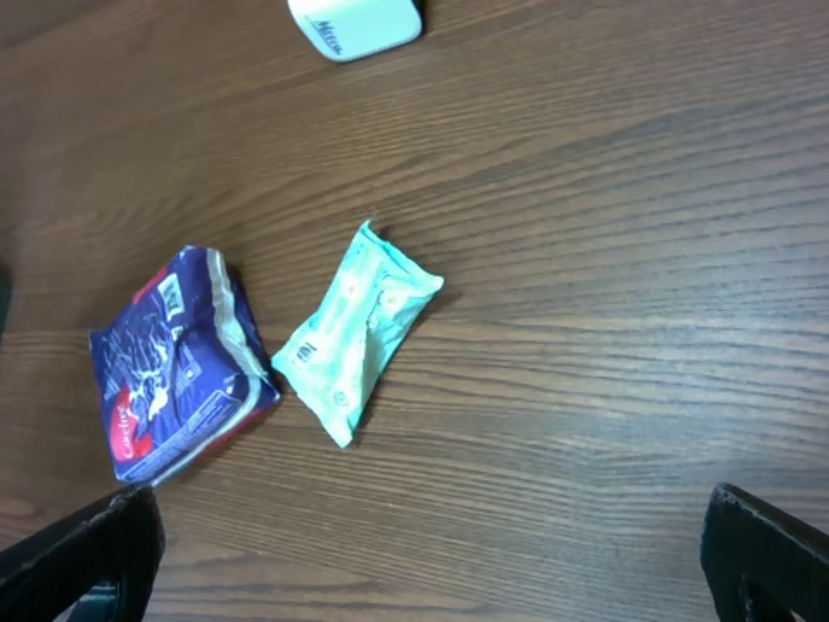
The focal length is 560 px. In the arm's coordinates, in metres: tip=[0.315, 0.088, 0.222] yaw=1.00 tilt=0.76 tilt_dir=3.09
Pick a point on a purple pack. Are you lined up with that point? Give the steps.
Purple pack: at (178, 353)
Going straight down, the gripper lands at: (613, 457)
Offset right in the image ≈ -0.272 m
Offset up in the image ≈ 0.062 m
Image right, in the arm's axes = (cos(yaw), sin(yaw)) = (cos(1.00), sin(1.00)) = (0.540, 0.841)
Image up, in the arm's axes = (-sin(yaw), cos(yaw)) = (-0.841, 0.540)
Move = offset right · image right + offset up · image up = -0.272 · (0.540, 0.841) + 0.062 · (-0.841, 0.540) = (-0.199, -0.195) m
Goal = tip + move = (0.315, 0.088) + (-0.199, -0.195) = (0.116, -0.107) m
Length of the move = √((-0.199)² + (-0.195)²) = 0.279 m
Lined up (within 0.02 m)? 0.279 ≥ 0.02, so no
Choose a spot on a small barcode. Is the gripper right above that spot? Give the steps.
Small barcode: at (170, 285)
Going straight down, the gripper lands at: (613, 457)
Offset right in the image ≈ -0.287 m
Offset up in the image ≈ 0.110 m
Image right, in the arm's axes = (cos(yaw), sin(yaw)) = (cos(1.00), sin(1.00)) = (0.540, 0.841)
Image up, in the arm's axes = (-sin(yaw), cos(yaw)) = (-0.841, 0.540)
Move = offset right · image right + offset up · image up = -0.287 · (0.540, 0.841) + 0.110 · (-0.841, 0.540) = (-0.247, -0.182) m
Goal = tip + move = (0.315, 0.088) + (-0.247, -0.182) = (0.068, -0.094) m
Length of the move = √((-0.247)² + (-0.182)²) = 0.307 m
Lined up (within 0.02 m)? 0.307 ≥ 0.02, so no
